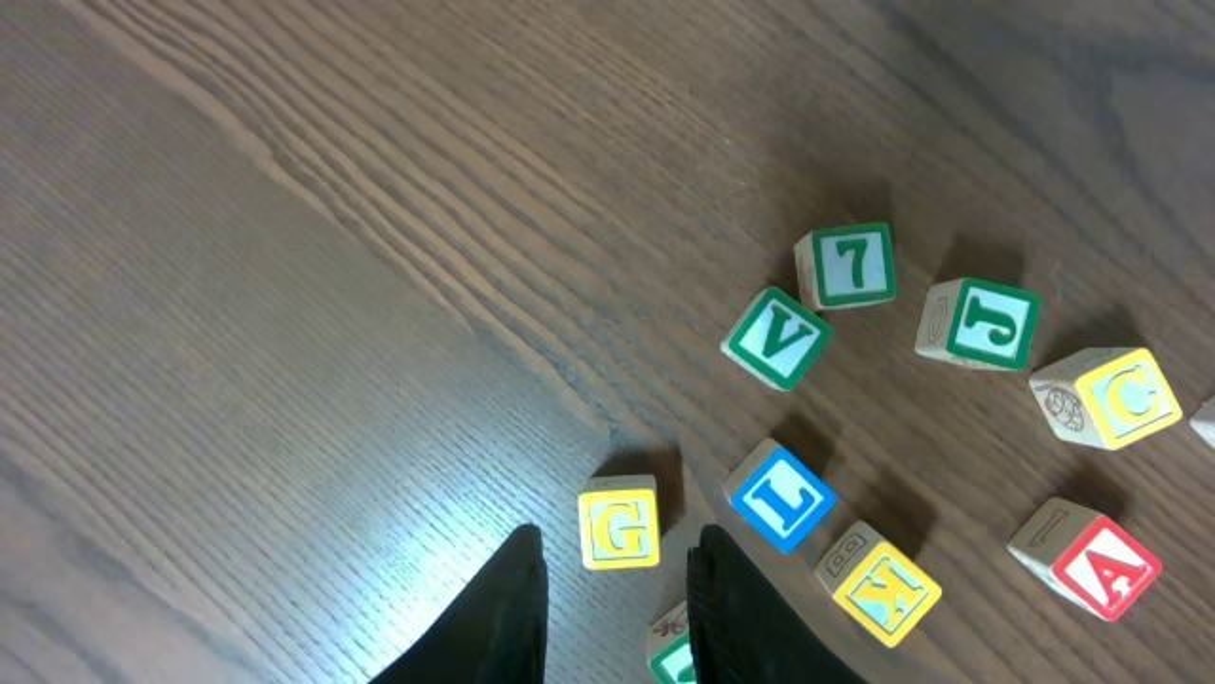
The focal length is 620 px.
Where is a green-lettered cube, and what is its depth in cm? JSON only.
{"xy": [779, 339], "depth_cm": 23.6}
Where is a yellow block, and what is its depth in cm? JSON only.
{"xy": [1124, 388], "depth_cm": 22.6}
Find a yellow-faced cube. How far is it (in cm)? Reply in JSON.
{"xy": [617, 500], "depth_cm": 24.0}
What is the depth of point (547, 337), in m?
0.275
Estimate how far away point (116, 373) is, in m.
0.290
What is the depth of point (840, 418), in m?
0.264
